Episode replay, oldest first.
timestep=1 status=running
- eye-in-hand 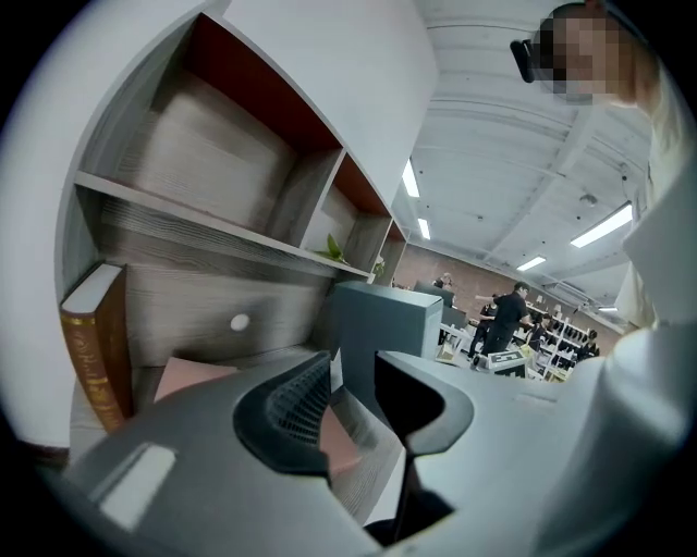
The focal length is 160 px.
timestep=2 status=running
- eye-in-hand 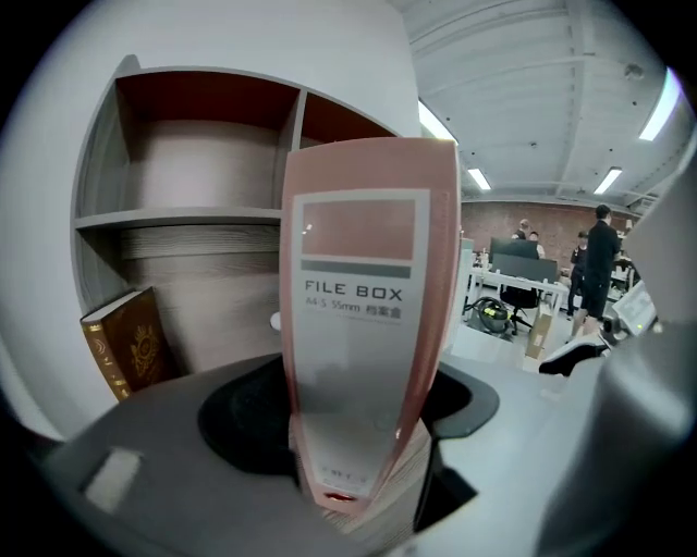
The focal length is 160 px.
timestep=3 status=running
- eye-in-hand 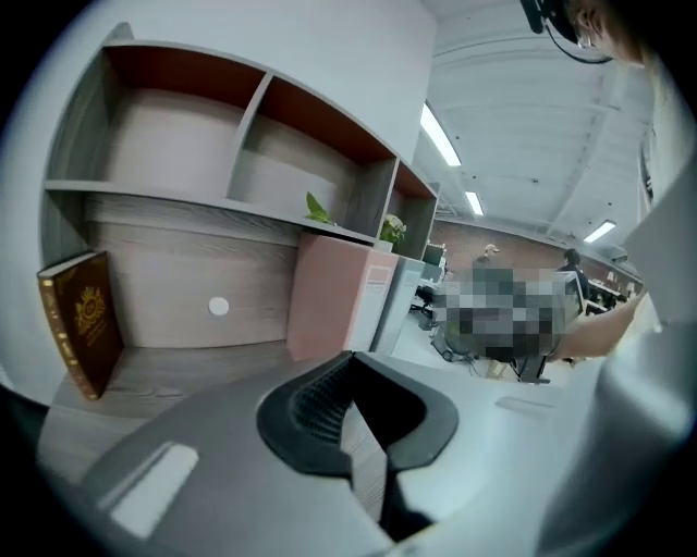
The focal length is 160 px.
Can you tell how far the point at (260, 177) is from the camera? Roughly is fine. The picture puts the point at (260, 177) at a depth of 0.3 m.
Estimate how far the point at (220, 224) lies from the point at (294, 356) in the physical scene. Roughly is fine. Measured point to point, the point at (294, 356) and the point at (220, 224) are 0.4 m apart.
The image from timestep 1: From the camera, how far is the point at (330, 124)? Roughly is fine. Seen from the camera, the point at (330, 124) lies at a depth of 0.2 m.
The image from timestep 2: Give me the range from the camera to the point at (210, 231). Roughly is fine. From where the picture was taken, the point at (210, 231) is about 0.2 m away.
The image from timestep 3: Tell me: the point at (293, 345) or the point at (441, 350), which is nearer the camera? Of the point at (293, 345) and the point at (441, 350), nearest the camera position is the point at (293, 345).
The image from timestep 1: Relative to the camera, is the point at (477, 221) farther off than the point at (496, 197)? yes
